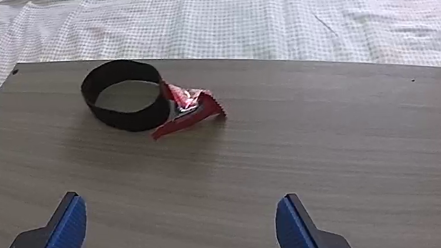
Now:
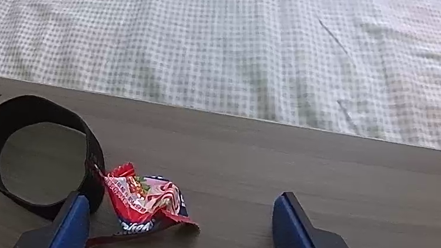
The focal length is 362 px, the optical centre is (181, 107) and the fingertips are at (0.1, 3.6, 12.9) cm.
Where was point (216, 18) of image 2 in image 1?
[235, 23]
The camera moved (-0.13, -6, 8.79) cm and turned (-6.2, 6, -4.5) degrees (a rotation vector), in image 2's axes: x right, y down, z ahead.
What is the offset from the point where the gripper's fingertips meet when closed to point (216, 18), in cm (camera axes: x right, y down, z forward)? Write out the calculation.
Match in image 1: (235, 23)
Lens distortion: small
Without the rotation = (235, 23) rotated by (6.2, -6, 4.5) degrees = (206, -15)
Parallax in y = -15 - 18 = -33 px
Pixels from centre = -15 - 107 = -122 px
Depth = (focal length * move down - pixels from centre * move ahead) / parallax = (362 * (-6) - (-122) * 8.79) / (-33) = (-2172 - (-1072.38)) / (-33) = -1099.62 / (-33) = 33.3 cm
Right of the camera ≈ 3.3 cm
Down from the camera ≈ -8.4 cm
Offset = (right, down, depth) - fingertips = (3.3, -8.4, 33.3) - (0.1, 3.6, 12.9) = (3.2, -12.0, 20.4) cm
Between the fingers? no
